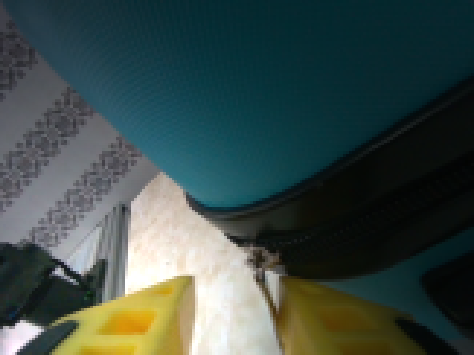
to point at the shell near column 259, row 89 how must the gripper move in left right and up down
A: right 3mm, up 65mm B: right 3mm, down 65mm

A

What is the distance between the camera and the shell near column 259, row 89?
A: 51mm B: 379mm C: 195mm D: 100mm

A

